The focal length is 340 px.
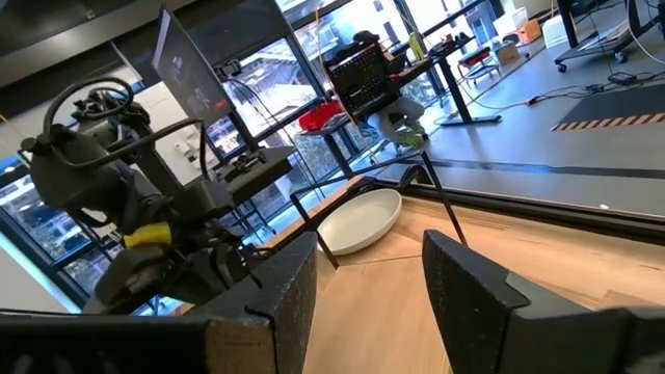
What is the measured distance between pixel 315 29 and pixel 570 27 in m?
2.731

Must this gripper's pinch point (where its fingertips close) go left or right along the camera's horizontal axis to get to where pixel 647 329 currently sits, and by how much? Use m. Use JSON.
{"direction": "right", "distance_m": 0.023}

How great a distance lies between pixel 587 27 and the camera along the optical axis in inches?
144.87

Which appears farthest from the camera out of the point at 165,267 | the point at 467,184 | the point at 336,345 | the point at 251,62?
the point at 251,62

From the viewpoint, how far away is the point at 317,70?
12.094 ft

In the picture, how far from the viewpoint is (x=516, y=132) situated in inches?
110.26

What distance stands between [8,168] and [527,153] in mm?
4085

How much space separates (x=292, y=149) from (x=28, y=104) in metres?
2.951

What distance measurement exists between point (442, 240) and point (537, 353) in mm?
43

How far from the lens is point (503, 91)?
375.3cm

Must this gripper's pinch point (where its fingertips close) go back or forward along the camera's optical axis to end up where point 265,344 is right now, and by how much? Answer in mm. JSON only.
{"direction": "back", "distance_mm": 54}

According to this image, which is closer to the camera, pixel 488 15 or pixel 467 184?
pixel 467 184

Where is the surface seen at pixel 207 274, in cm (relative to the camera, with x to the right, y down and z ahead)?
(-13.0, 8.6, 33.0)

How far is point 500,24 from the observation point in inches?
172.10

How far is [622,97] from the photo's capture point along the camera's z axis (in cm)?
242.2

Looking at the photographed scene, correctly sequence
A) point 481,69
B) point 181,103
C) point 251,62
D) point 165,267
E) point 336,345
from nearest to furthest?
1. point 165,267
2. point 336,345
3. point 181,103
4. point 251,62
5. point 481,69

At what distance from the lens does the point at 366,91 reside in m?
2.577

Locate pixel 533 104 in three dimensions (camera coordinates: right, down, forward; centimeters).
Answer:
(179.3, -76.8, 309.2)

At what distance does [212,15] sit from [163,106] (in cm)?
104.0

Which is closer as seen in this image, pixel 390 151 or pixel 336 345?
pixel 336 345

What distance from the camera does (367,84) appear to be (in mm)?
2568

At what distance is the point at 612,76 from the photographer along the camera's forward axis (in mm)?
2725

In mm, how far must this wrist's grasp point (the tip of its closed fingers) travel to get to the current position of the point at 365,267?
377

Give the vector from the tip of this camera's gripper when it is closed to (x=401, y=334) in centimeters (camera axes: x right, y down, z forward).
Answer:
(5.2, 12.9, 22.9)

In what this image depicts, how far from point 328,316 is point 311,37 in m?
3.697

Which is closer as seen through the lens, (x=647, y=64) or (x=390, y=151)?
(x=647, y=64)

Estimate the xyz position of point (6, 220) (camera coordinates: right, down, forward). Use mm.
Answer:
(-2760, 276, 2771)
